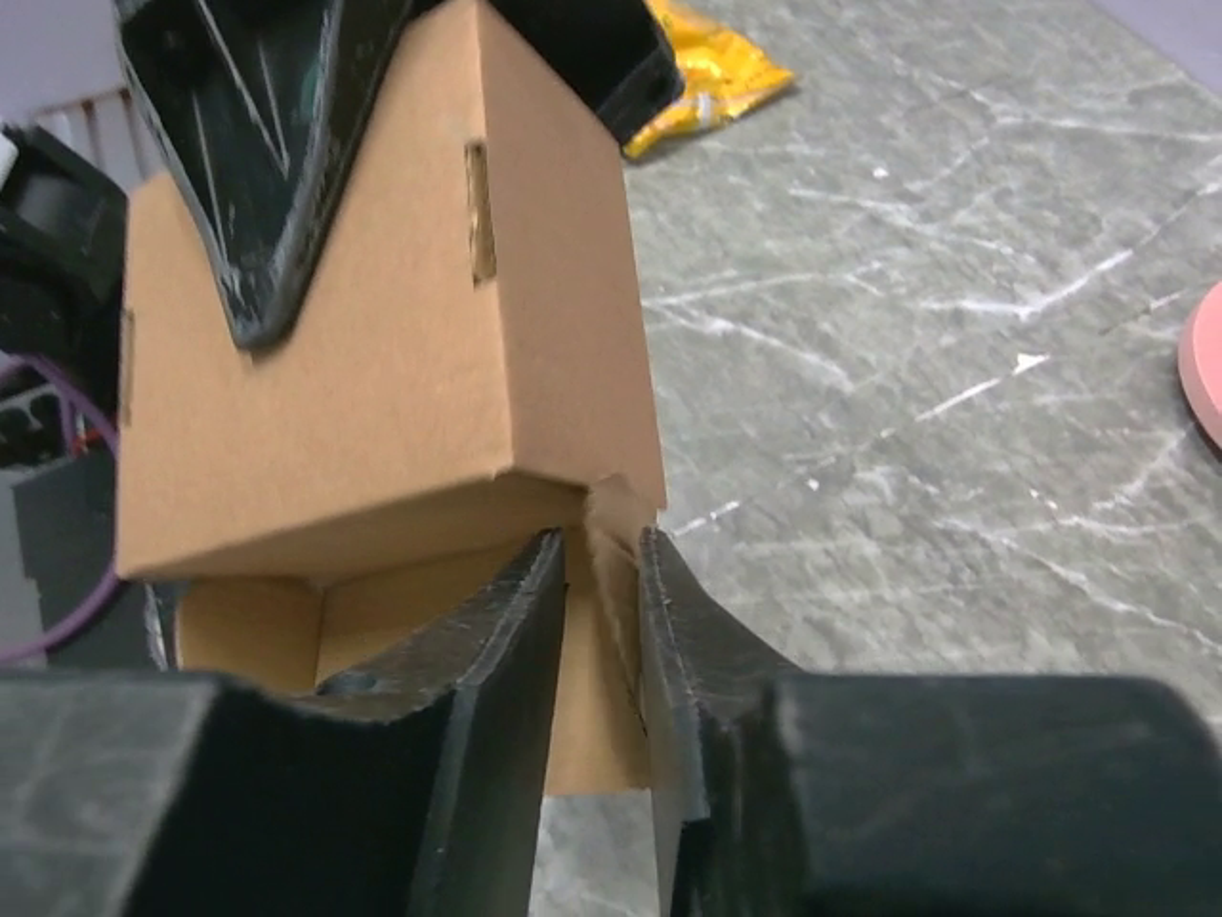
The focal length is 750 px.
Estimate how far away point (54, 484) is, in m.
0.433
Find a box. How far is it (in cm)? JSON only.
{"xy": [340, 478], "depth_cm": 14.0}
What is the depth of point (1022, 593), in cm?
38.7
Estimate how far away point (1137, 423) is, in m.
0.432
